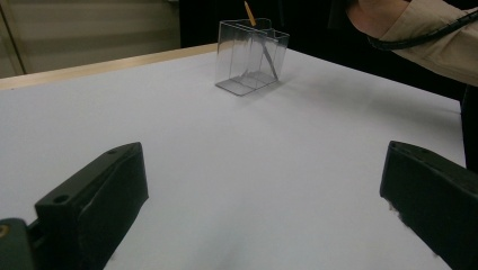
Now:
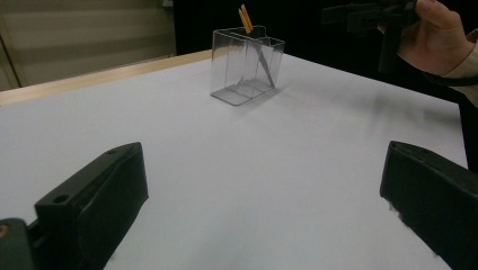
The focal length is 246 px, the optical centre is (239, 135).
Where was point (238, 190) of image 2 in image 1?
[240, 174]
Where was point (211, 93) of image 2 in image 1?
[215, 84]
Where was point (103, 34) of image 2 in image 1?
[108, 27]
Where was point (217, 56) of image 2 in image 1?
[222, 49]
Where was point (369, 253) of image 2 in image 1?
[364, 234]
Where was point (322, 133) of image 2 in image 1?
[323, 124]
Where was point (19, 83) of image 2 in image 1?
[25, 72]
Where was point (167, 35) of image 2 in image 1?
[172, 30]
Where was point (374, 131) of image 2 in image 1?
[374, 124]
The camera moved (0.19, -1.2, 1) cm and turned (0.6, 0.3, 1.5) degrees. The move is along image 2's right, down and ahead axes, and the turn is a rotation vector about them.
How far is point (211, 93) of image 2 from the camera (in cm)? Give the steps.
Same point in image 1: (215, 84)
Lens distortion: small
Without the rotation = (215, 84) rotated by (-0.6, -0.3, -1.5) degrees = (212, 87)
Parallax in y = 87 - 93 = -6 px, too small to triangulate
Estimated depth ≈ 39.8 cm
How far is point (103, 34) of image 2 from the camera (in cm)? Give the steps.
Same point in image 1: (108, 27)
Lens distortion: small
Without the rotation = (108, 27) rotated by (-0.6, -0.3, -1.5) degrees = (104, 33)
Parallax in x = 104 - 103 = 1 px, too small to triangulate
Estimated depth ≈ 144.0 cm
